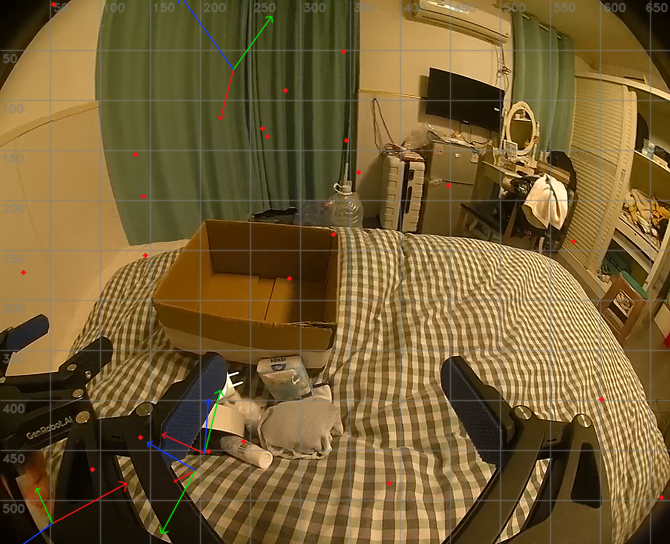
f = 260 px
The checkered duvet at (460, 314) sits 17.1 inches from the camera.
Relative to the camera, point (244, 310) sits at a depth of 16.4 inches.
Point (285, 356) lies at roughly 12.5 inches from the camera.
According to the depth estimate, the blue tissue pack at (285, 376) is 11.9 inches from the camera.
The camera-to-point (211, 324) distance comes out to 11.3 inches.
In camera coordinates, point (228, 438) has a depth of 10.5 inches.
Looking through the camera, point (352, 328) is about 16.8 inches away.
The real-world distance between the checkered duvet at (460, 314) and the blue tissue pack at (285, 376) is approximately 12.8 inches.
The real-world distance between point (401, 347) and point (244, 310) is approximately 10.4 inches.
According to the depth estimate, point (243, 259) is 17.8 inches from the camera.
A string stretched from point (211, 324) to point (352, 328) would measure 8.9 inches.
